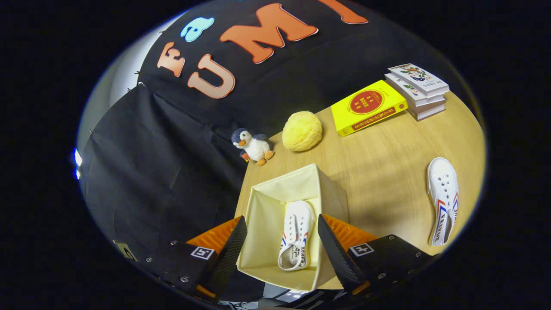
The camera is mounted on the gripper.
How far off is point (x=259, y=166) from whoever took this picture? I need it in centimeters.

73.9 cm

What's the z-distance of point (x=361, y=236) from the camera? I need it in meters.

0.087 m

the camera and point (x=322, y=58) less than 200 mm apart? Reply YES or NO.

NO

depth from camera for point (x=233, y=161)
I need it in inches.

43.0 in

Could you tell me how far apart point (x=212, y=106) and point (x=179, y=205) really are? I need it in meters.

0.762 m

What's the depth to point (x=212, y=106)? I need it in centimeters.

79.7 cm

